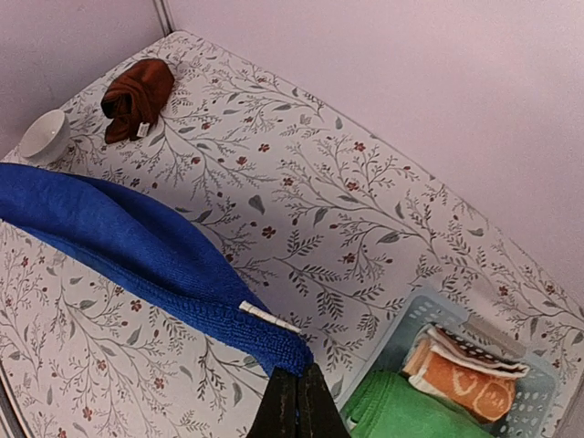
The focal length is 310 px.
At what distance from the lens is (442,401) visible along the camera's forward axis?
0.820 feet

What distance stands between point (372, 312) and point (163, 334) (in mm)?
253

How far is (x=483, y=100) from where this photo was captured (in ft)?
0.955

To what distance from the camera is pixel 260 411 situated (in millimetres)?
66

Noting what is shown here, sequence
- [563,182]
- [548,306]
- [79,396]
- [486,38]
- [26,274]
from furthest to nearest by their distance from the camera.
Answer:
[26,274]
[548,306]
[79,396]
[563,182]
[486,38]

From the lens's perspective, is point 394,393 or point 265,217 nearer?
point 394,393

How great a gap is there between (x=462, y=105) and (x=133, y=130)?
19.93 inches

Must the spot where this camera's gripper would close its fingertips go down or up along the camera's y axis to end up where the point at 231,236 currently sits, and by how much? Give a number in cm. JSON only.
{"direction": "up", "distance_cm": 2.7}

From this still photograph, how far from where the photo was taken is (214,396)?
304mm

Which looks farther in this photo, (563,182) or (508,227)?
(508,227)

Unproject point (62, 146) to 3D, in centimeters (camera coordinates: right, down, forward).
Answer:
(-43.2, -13.2, 46.1)

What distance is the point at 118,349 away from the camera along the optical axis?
0.328 m

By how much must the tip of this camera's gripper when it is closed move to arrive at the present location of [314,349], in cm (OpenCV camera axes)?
(2.2, 9.7, 23.5)

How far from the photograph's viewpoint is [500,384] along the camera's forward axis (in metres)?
0.244

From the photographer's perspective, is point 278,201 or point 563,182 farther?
point 278,201

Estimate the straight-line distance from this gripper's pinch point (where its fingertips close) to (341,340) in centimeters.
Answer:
26.0

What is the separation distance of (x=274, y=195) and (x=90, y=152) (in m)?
0.368

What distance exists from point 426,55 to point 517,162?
168 mm

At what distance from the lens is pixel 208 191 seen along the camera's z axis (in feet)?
1.422

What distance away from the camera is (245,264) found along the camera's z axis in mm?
379

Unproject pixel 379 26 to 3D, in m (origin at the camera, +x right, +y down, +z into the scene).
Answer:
(0.106, -0.237, 0.326)

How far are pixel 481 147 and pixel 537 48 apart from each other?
0.497 feet

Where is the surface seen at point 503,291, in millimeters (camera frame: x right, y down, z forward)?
(282, 100, 344)

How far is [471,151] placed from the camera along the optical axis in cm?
35.0

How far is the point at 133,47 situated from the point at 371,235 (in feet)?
2.526

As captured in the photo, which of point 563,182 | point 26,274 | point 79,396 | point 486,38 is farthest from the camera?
point 26,274

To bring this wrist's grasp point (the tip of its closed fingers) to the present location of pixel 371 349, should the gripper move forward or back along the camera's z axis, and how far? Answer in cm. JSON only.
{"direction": "forward", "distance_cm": 23.2}
